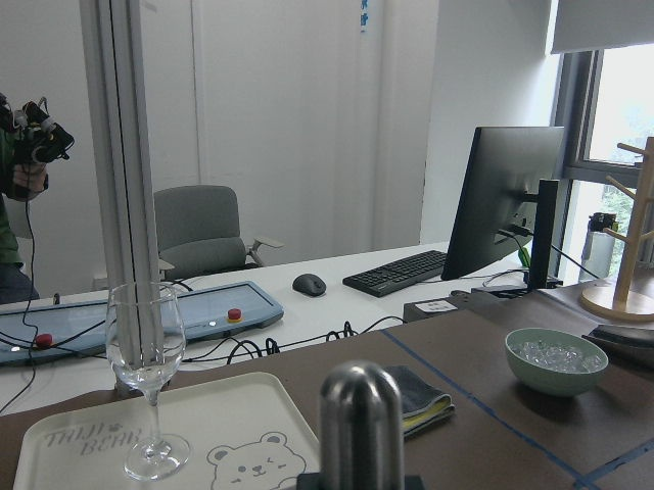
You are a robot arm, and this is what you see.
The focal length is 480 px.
Query: Which has the larger distance to the camera, the spot at 522,360 or the spot at 417,317?
Result: spot at 417,317
Query: Find which of the spot at 387,95 and the spot at 95,129 lies farther from the camera.
Result: spot at 387,95
Query: The spot at 522,360 from the spot at 95,129, distance in cm? Round it.
Result: 61
Query: Guess how far the spot at 598,61 is from the lens. Report lengths in cm. Round it.
Result: 262
Query: Say the depth of the spot at 90,68. Report lengths in cm. Round it.
Result: 53
Query: Could you estimate how far the spot at 235,159 is from the camera in cm? Round it.
Result: 263
Query: Measure the spot at 387,95 to the spot at 235,159, straight line. Report lengths in cm. Round it.
Result: 89
